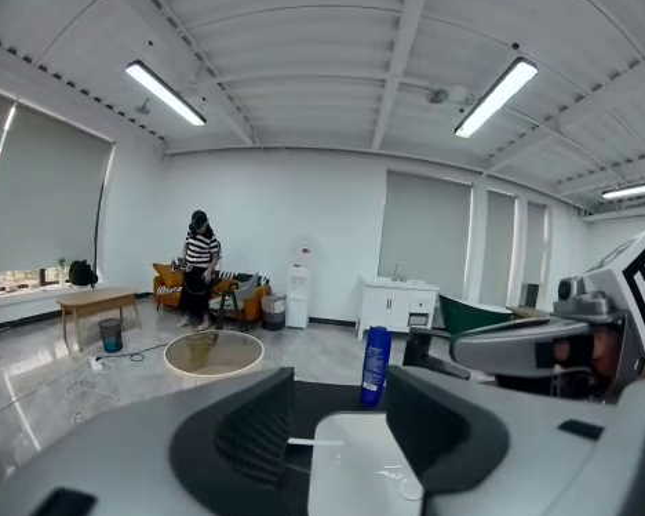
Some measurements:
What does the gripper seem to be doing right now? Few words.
Reaching toward items on the surface ahead

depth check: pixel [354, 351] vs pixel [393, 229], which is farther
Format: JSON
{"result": "pixel [393, 229]"}

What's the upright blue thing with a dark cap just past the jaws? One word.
Bottle

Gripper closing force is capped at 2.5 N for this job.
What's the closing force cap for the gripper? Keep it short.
2.5 N

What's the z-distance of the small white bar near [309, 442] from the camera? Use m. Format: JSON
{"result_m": 0.28}

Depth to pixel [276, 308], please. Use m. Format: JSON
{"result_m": 2.58}

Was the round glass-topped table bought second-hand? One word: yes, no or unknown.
Unknown

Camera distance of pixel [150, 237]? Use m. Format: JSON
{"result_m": 3.19}

